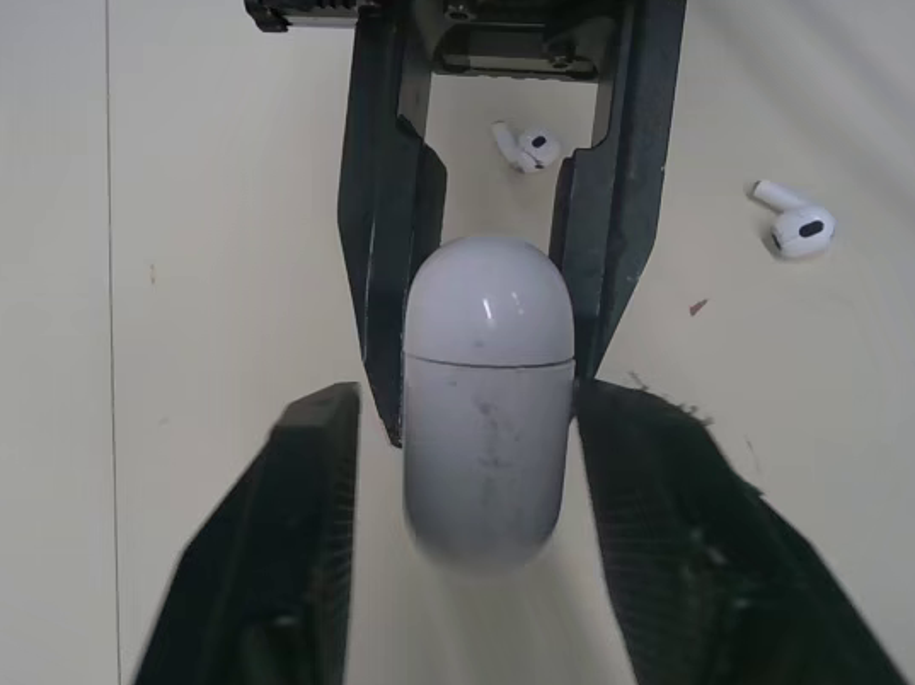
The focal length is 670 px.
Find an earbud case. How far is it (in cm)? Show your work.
Position in the image: (489, 466)
Opposite edges: (484, 566), (491, 238)
Size in pixels = √((491 − 484)² + (566 − 238)²) = 328 px
True size ≈ 4.4 cm
Depth = focal length × true size / size in pixels = 670 × 4.4 / 328 = 9.0 cm
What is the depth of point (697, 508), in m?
0.066
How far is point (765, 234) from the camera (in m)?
0.208
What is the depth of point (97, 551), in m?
0.256
